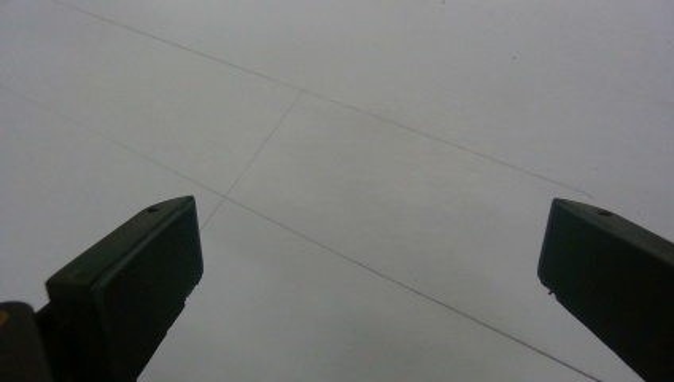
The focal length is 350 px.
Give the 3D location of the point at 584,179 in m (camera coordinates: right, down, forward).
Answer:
(0.141, -0.007, 0.195)

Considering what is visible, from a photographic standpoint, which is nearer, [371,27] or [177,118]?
[177,118]

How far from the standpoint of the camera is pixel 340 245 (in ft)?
0.610

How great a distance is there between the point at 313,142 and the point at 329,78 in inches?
2.17

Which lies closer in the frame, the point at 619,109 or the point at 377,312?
the point at 377,312

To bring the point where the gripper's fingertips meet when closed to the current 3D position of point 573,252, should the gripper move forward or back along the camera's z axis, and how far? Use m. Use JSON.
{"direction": "back", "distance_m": 0.030}

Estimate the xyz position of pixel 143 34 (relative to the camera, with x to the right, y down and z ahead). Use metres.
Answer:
(-0.157, -0.129, 0.280)

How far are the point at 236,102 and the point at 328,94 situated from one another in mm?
64

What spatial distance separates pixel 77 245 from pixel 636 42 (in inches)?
15.11

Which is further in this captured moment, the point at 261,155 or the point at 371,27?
the point at 371,27

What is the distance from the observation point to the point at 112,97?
0.248 meters

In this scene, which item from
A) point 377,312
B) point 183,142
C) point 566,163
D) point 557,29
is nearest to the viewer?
point 377,312

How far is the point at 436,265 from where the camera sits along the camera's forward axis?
178mm

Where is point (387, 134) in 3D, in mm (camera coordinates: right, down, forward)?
(32, -36, 217)

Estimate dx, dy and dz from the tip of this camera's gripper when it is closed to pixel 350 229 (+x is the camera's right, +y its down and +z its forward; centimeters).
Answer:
(-0.1, 1.3, 7.7)

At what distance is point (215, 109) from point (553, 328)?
234 millimetres

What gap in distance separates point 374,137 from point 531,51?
5.26 inches

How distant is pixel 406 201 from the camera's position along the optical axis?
0.196m

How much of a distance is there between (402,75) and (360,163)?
7.7 cm

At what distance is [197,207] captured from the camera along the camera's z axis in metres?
0.202

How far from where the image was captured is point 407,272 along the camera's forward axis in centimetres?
17.7

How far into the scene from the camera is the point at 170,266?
7.8 cm

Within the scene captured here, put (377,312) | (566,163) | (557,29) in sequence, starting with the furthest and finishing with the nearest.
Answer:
(557,29) > (566,163) > (377,312)

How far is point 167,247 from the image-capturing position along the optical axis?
77 mm

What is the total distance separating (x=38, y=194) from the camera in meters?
0.213

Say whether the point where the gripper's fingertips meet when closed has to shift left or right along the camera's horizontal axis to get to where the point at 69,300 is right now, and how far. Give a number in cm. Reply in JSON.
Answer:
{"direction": "left", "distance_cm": 5.2}

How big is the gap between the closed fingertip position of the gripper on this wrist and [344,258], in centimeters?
7.6
